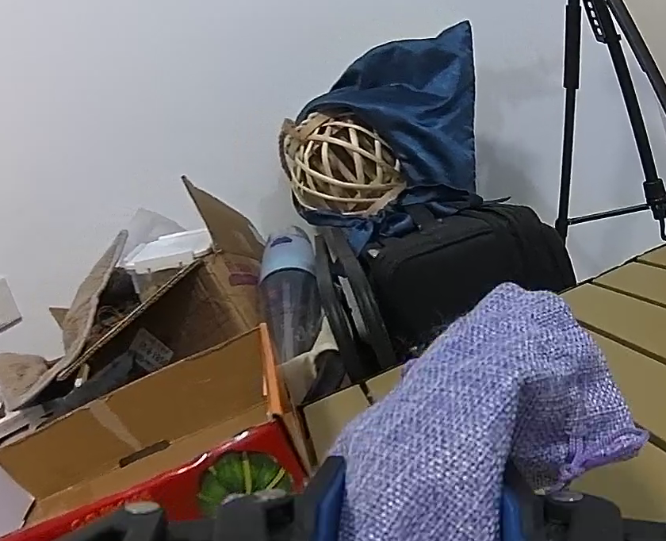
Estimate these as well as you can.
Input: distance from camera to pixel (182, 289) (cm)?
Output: Depth: 68.7 cm.
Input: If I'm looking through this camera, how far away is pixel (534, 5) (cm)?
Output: The camera is 108.3 cm from pixel (534, 5).
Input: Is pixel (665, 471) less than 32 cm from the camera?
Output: yes
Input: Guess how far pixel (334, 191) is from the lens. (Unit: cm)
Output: It's about 90.9 cm away.
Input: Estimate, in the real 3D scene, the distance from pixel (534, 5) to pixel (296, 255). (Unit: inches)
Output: Around 31.4 in, point to point.
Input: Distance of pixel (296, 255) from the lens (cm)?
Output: It's 69.8 cm away.
